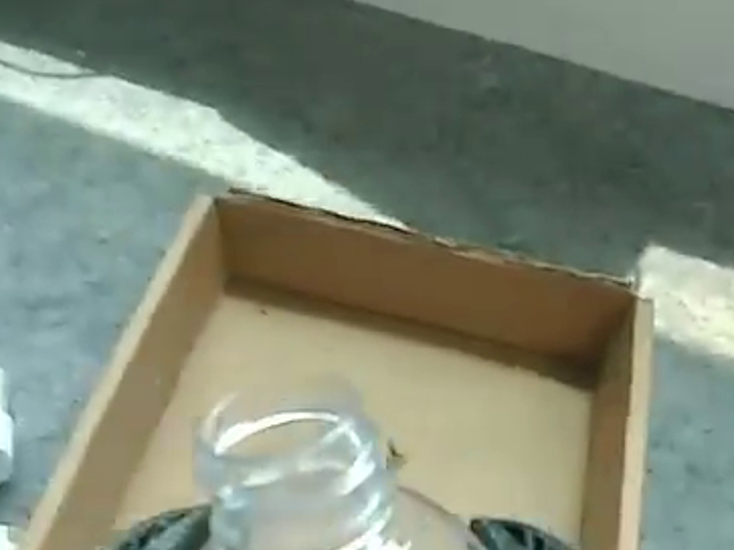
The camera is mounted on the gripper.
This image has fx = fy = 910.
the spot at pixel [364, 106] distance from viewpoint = 41.1 centimeters.
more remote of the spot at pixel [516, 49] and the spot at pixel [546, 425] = The spot at pixel [516, 49].
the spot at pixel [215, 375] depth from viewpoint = 31.0 centimeters.
